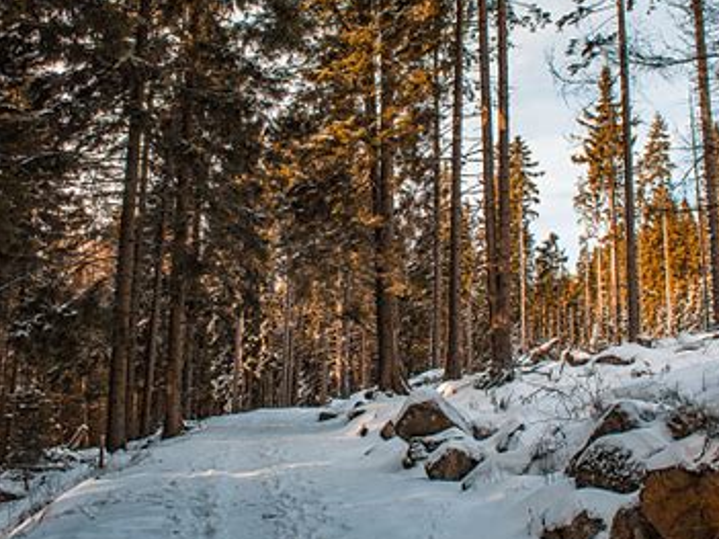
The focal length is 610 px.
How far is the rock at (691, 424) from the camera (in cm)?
480.5
